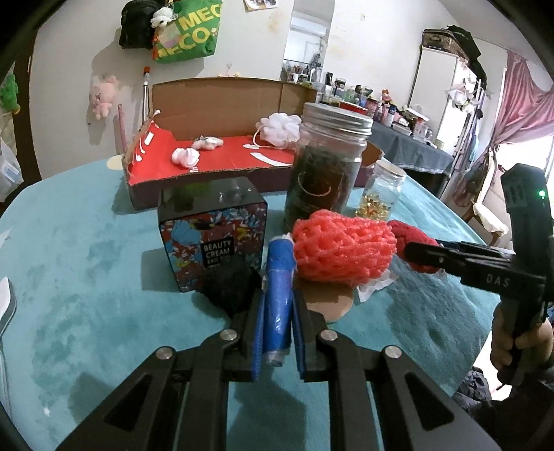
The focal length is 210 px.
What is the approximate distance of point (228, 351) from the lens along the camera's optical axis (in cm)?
7.1

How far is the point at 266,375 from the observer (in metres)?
0.113

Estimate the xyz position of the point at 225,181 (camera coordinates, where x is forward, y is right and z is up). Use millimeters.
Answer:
(145, -38, 43)

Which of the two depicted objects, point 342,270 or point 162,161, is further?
point 162,161

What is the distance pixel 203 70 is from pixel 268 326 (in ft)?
4.421

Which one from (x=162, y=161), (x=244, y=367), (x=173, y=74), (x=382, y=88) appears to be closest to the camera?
(x=244, y=367)

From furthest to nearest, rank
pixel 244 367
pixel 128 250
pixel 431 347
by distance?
pixel 128 250 > pixel 431 347 > pixel 244 367

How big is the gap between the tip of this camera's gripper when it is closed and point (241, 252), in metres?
0.041

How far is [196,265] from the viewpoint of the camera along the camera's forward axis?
0.136 metres

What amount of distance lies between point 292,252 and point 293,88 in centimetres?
44.9

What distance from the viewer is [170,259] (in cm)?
12.2

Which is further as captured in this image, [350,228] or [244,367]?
[350,228]

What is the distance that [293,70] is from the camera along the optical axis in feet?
10.258

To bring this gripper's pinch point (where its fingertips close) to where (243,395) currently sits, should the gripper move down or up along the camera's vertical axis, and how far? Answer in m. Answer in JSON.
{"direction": "down", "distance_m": 0.057}

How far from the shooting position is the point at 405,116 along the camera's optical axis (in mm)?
1208

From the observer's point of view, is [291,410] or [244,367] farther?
[291,410]

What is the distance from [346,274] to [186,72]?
1332mm

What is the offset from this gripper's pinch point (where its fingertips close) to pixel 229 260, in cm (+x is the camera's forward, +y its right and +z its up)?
(0.8, -3.2, 2.2)

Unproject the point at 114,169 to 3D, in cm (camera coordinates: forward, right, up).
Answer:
(28.4, -29.6, 13.0)

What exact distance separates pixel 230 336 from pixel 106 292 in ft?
0.437

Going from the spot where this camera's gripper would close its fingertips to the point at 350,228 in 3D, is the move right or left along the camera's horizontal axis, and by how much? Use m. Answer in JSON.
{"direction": "right", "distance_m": 0.047}

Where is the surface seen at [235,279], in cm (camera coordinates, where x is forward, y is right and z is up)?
(12.4, -2.5, -2.3)

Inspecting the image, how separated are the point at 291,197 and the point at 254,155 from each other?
0.668 ft

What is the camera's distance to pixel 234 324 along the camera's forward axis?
0.285 feet

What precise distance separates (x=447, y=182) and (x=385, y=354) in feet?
6.510

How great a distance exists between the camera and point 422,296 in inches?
6.84

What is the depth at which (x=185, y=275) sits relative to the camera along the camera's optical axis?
0.451 feet
